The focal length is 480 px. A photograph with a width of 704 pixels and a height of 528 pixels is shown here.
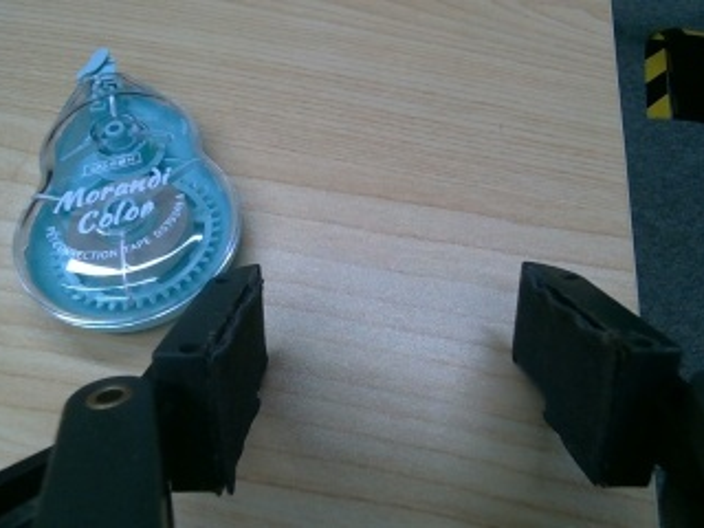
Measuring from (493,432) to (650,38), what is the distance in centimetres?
151.0

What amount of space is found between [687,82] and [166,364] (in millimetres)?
1424

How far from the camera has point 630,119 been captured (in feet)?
3.60

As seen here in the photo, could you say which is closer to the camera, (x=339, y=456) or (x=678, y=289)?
(x=339, y=456)

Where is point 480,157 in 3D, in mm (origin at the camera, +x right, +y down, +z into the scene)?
(38, -31, 140)

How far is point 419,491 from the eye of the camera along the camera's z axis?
0.312 feet

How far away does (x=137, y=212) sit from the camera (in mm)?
110

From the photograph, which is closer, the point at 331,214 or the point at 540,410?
the point at 540,410

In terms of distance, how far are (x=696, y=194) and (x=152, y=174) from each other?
45.55 inches

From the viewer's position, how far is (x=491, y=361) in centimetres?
10.9

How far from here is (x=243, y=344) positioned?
7.7 centimetres

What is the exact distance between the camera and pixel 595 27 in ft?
0.57

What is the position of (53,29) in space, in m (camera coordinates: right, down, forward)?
(-0.109, -0.086, 0.174)

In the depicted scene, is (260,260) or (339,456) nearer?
(339,456)

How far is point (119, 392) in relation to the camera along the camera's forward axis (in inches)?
2.45

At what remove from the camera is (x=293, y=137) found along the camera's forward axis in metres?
0.14

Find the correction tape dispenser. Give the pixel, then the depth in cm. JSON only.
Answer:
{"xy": [126, 225], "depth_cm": 10.8}

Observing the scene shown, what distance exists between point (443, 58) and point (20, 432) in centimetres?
16.1
